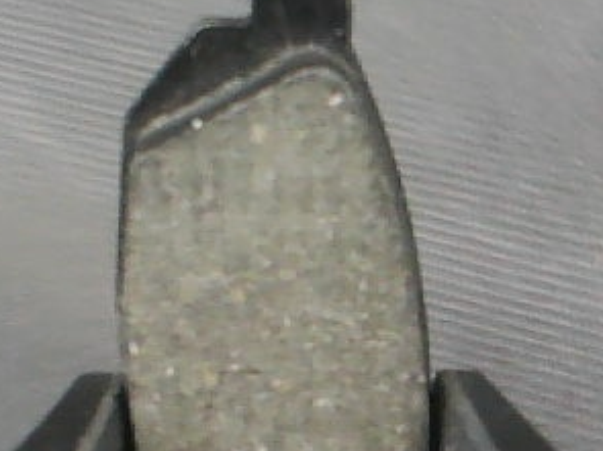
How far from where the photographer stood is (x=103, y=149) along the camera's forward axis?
0.223 metres

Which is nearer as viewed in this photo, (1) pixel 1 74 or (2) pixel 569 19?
(2) pixel 569 19

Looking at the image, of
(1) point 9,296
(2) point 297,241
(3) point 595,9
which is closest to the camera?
(2) point 297,241

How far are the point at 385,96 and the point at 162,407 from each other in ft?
0.377

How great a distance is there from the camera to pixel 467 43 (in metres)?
0.209

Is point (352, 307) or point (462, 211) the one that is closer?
point (352, 307)

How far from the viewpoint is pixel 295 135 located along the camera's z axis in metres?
0.110

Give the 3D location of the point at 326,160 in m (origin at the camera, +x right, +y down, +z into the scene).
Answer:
(0.003, -0.007, 0.110)

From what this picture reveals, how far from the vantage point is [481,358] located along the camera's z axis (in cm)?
20.7

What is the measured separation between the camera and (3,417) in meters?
0.225

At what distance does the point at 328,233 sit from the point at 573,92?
111mm

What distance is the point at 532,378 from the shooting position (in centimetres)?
20.5

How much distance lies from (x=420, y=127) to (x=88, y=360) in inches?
3.46

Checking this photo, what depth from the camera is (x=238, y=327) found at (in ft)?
0.364

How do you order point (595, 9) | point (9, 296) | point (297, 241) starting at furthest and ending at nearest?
point (9, 296), point (595, 9), point (297, 241)

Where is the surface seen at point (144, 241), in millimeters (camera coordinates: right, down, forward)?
(-17, 2, 111)

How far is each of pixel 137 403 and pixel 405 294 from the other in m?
0.032

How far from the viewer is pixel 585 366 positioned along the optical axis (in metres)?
0.203

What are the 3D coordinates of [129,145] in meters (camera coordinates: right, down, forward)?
(-0.019, -0.009, 0.112)

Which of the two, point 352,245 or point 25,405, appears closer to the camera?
point 352,245

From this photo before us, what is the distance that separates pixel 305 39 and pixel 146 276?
0.031 m

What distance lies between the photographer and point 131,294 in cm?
11.1

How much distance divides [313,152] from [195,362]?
2.7 cm
